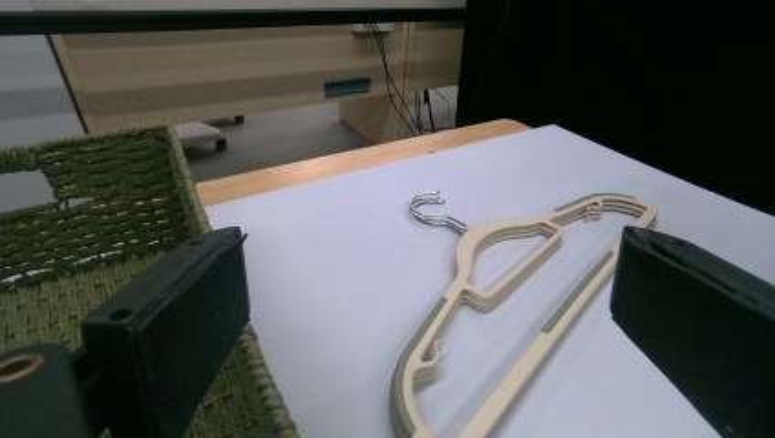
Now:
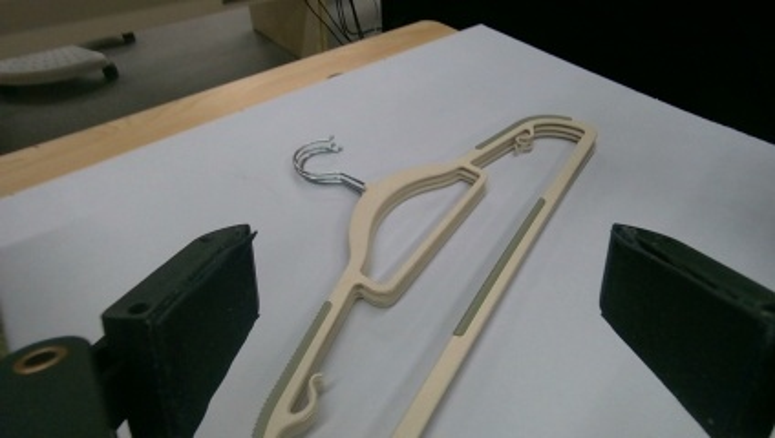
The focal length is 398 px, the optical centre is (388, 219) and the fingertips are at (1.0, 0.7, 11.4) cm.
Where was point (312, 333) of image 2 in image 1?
[433, 315]
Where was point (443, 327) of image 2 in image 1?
[531, 330]
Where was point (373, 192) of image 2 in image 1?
[473, 231]
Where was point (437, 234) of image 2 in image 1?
[525, 265]
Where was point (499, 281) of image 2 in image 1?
[576, 303]
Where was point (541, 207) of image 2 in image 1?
[610, 257]
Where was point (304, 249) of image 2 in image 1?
[420, 265]
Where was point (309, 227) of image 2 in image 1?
[423, 251]
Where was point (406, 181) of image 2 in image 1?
[499, 227]
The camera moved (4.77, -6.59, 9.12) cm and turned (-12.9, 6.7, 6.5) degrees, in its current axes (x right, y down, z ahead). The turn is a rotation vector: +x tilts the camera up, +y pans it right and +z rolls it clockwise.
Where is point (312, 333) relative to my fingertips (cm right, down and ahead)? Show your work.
Same point in image 1: (433, 315)
Lens distortion: small
Corrected for the turn = (433, 315) rotated by (12.9, -6.7, -6.5) degrees = (391, 220)
Disparity in y = 220 - 333 = -113 px
Pixels from centre = 220 - 219 = 1 px
Depth = (focal length × move down - pixels from centre × move ahead) / disparity = (398 × (-6.59) - 1 × 9.12) / (-113) = (-2622.82 - 9.12) / (-113) = -2631.94 / (-113) = 23.3 cm
Right of the camera = (x - centre x) × depth / focal length = (312 - 388) × 23.3 / 398 = -4.4 cm
Down from the camera = (y - centre y) × depth / focal length = (333 - 219) × 23.3 / 398 = 6.7 cm
Offset = (right, down, depth) - fingertips = (-4.4, 6.7, 23.3) - (1.0, 0.7, 11.4) = (-5.4, 6.0, 11.9) cm
Between the fingers? no
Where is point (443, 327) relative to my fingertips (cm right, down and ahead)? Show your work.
Same point in image 1: (531, 330)
Lens distortion: small
Corrected for the turn = (531, 330) rotated by (12.9, -6.7, -6.5) degrees = (483, 223)
Disparity in y = 223 - 327 = -104 px
Pixels from centre = 223 - 219 = 4 px
Depth = (focal length × move down - pixels from centre × move ahead) / disparity = (398 × (-6.59) - 4 × 9.12) / (-104) = (-2622.82 - 36.48) / (-104) = -2659.3 / (-104) = 25.6 cm
Right of the camera = (x - centre x) × depth / focal length = (443 - 388) × 25.6 / 398 = 3.5 cm
Down from the camera = (y - centre y) × depth / focal length = (327 - 219) × 25.6 / 398 = 6.9 cm
Offset = (right, down, depth) - fingertips = (3.5, 6.9, 25.6) - (1.0, 0.7, 11.4) = (2.5, 6.2, 14.2) cm
Between the fingers? no
